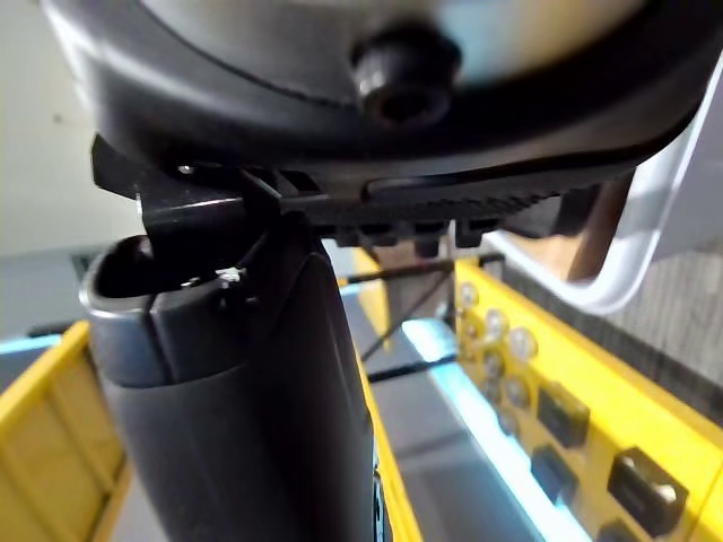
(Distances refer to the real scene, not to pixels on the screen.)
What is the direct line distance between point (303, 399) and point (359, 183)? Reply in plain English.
Just about 0.044 m.
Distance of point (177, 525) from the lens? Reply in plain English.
That's 0.061 m.
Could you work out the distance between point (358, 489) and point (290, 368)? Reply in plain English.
Around 0.043 m, point to point.
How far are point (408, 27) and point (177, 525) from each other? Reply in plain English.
approx 0.089 m
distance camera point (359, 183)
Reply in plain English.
Point (359, 183) sits about 0.070 m away.
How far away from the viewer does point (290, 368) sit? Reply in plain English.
It's about 0.062 m away.
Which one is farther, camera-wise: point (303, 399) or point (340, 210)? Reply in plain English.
It would be point (340, 210).
